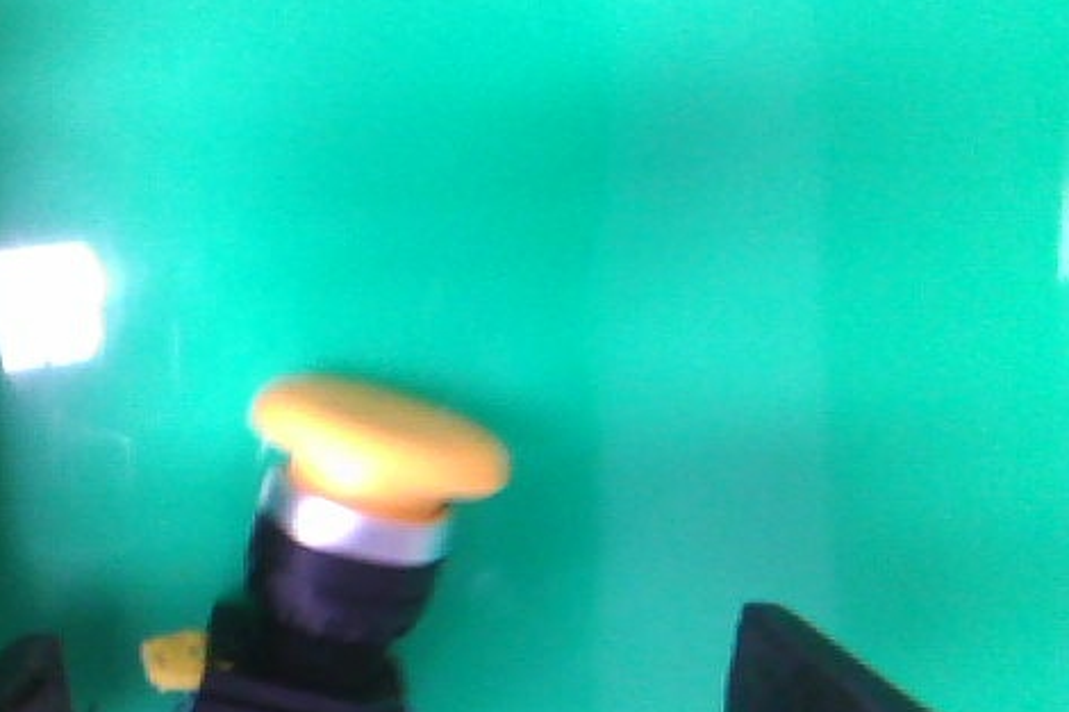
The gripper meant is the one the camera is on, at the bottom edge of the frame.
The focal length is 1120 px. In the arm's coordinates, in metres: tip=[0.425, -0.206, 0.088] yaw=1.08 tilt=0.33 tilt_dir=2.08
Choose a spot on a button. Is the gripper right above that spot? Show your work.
Button: pixel (333, 635)
Spot straight below the gripper: (367, 613)
Offset right in the image ≈ -0.005 m
Offset up in the image ≈ -0.004 m
Image right, in the arm's axes = (cos(yaw), sin(yaw)) = (cos(1.08), sin(1.08)) = (0.471, 0.882)
Image up, in the arm's axes = (-sin(yaw), cos(yaw)) = (-0.882, 0.471)
Move = offset right × image right + offset up × image up = -0.005 × (0.471, 0.882) + (-0.004) × (-0.882, 0.471) = (0.001, -0.006) m
Goal = tip + move = (0.425, -0.206) + (0.001, -0.006) = (0.426, -0.212) m
Distance to move = √(0.001² + (-0.006)²) = 0.006 m
Lined up (within 0.02 m)? 0.006 < 0.02, so yes
